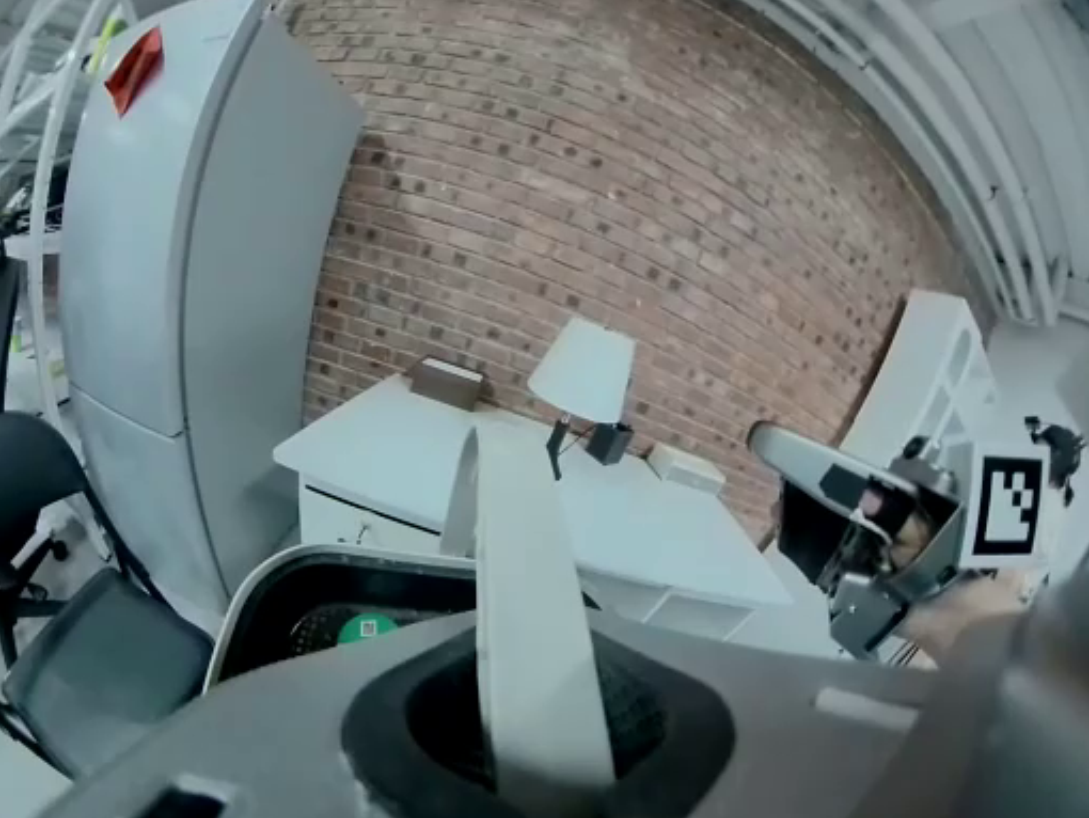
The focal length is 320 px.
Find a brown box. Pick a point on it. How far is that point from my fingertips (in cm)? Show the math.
Where the fingertips would meet: pixel (546, 593), depth ~ 11.0 cm
Brown box: pixel (443, 381), depth ~ 91.8 cm
Ahead = object depth - fingertip depth = 91.8 - 11.0 = 80.8 cm
Right of the fingertips ~ -24.6 cm
Down from the fingertips ~ -24.0 cm
Distance = sqrt(ahead**2 + right**2 + down**2) = sqrt(80.8**2 + (-24.6)**2 + (-24.0)**2) = 87.8 cm
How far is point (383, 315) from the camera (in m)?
0.948
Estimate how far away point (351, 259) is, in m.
0.865
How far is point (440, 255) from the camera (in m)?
0.874
